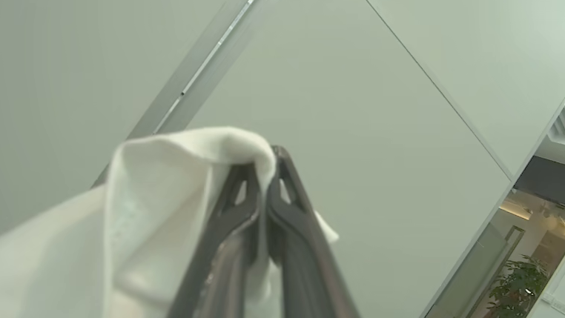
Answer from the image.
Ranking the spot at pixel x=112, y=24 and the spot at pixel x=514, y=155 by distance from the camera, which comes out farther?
spot at pixel x=514, y=155
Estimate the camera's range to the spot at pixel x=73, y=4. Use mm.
482
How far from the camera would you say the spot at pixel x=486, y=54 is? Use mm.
1017
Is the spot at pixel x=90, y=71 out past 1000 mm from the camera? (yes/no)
No
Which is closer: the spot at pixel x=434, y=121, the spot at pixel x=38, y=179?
spot at pixel x=38, y=179
